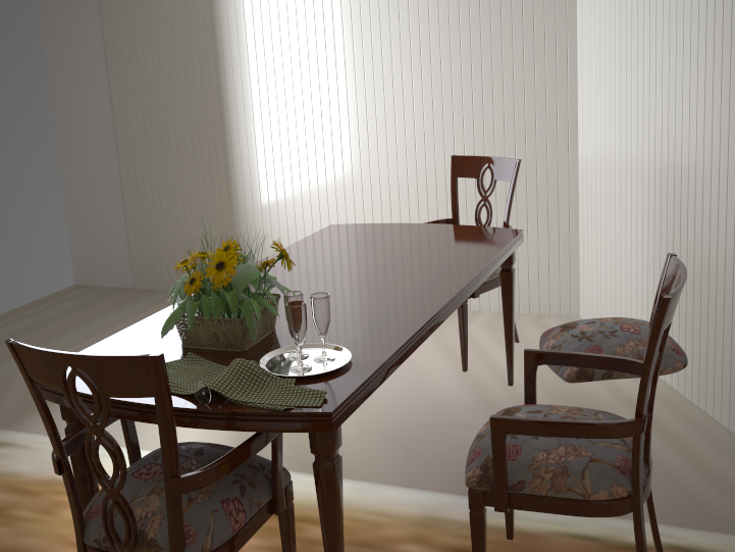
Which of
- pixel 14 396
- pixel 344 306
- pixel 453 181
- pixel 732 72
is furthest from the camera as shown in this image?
pixel 14 396

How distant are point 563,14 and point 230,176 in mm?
2049

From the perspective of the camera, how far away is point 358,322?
2220 millimetres

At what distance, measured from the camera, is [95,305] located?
5.29m

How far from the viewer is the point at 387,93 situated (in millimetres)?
4614

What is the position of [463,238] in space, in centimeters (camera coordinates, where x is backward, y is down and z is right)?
(-303, -13, 32)

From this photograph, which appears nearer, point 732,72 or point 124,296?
point 732,72

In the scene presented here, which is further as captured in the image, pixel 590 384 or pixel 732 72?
pixel 590 384

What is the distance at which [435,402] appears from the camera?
363 cm

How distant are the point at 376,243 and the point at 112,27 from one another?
2.92 m

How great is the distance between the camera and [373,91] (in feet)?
15.2

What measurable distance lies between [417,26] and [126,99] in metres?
1.85

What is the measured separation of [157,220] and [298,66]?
52.6 inches

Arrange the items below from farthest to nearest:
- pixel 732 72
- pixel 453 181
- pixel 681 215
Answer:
1. pixel 453 181
2. pixel 681 215
3. pixel 732 72

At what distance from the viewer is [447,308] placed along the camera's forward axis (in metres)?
2.35

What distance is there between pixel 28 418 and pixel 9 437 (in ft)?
0.56

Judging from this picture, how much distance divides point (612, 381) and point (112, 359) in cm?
262

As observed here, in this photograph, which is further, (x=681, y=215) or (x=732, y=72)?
(x=681, y=215)

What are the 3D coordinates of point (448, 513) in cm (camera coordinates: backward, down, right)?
(-281, 73, 25)

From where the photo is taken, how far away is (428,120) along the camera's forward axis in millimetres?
4566

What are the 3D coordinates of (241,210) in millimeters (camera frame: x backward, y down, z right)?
(-5147, -374, -722)

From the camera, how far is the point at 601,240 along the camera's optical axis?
4.15 meters

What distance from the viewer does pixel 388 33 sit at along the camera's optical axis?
4.52 metres
